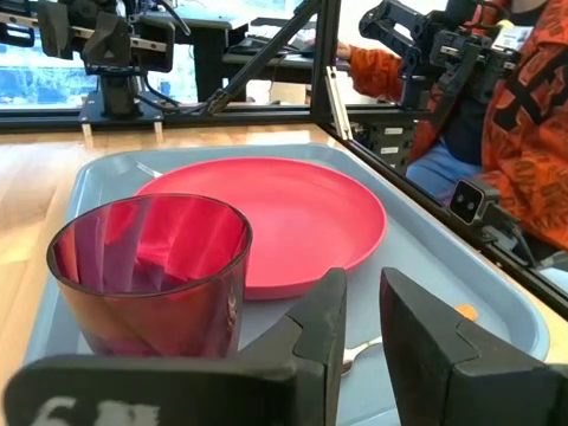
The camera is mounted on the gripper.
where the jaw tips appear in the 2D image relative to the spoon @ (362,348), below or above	above
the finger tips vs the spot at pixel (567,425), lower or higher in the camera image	higher
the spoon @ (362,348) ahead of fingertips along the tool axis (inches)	6.1
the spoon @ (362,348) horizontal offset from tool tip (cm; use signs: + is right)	1.9
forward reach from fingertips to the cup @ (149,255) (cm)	12.2
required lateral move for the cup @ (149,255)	left
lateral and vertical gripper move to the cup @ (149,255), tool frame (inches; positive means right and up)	-4.8, -2.0
